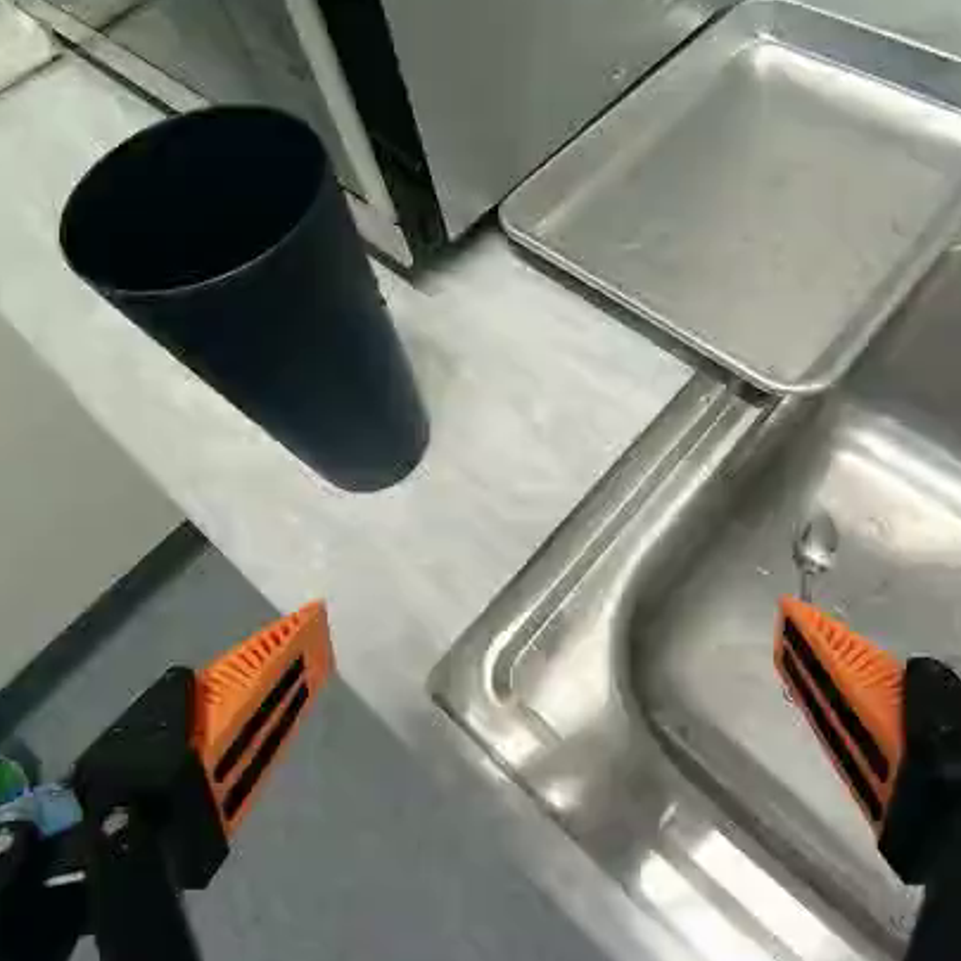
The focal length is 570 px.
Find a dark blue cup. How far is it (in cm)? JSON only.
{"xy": [281, 307], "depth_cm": 18.8}
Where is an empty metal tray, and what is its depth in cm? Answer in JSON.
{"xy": [762, 188], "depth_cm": 39.0}
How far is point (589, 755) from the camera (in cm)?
26.9
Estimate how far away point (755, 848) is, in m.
0.249
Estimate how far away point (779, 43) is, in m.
0.446
